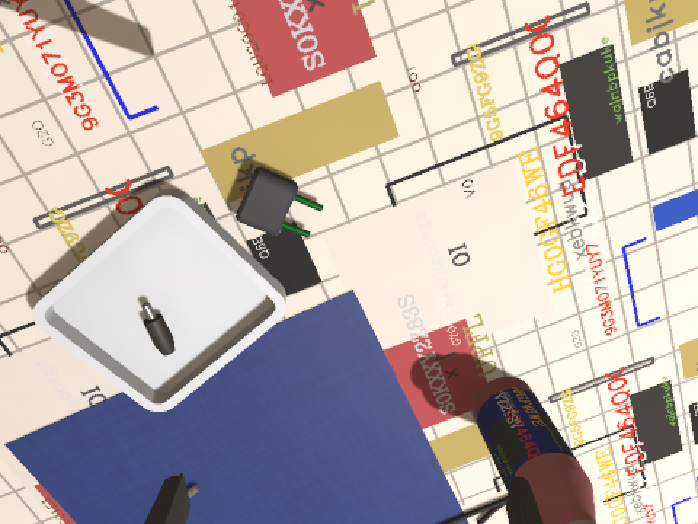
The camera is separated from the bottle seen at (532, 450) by 35.9 cm.
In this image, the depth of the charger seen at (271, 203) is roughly 34.7 cm.
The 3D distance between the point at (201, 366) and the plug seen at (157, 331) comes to 4.1 cm.
